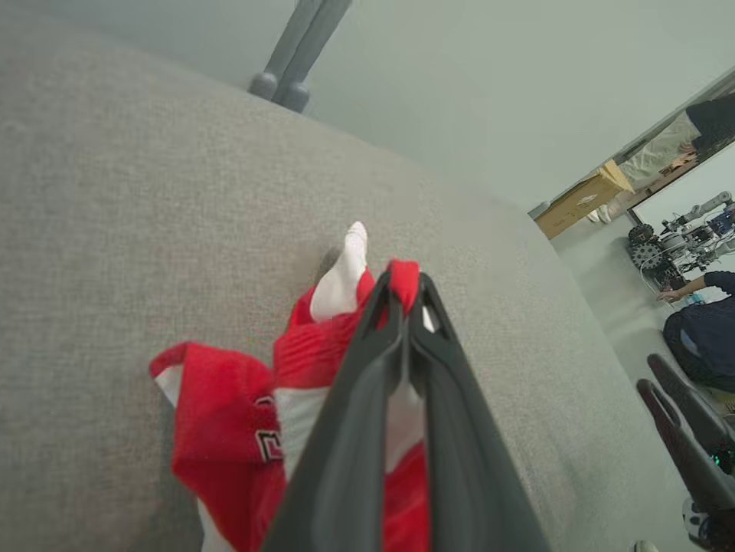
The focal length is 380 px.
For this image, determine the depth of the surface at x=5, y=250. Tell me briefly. In camera coordinates, the surface at x=5, y=250 has a depth of 14.3 cm.
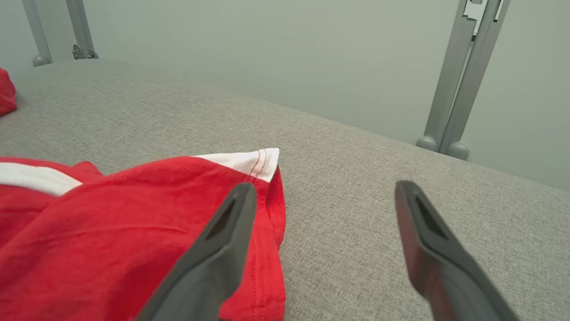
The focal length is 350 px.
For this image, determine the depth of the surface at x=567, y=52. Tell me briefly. In camera coordinates, the surface at x=567, y=52 has a depth of 48.6 cm.
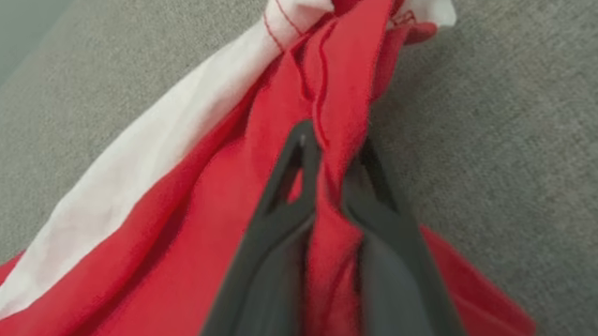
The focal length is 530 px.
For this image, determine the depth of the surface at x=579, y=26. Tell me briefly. In camera coordinates, the surface at x=579, y=26 has a depth of 12.0 cm.
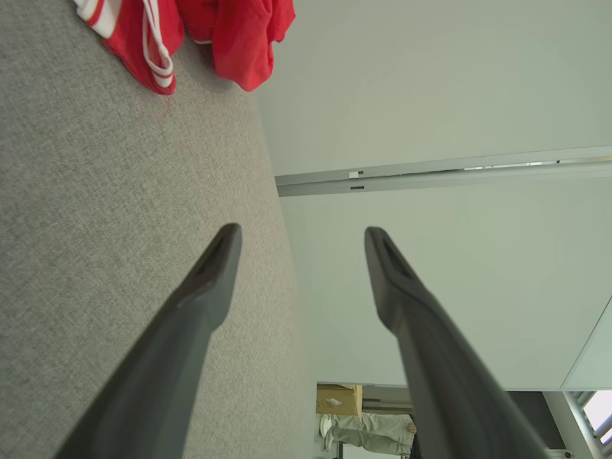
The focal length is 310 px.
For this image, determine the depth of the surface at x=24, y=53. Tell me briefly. In camera coordinates, the surface at x=24, y=53 has a depth of 10.0 cm.
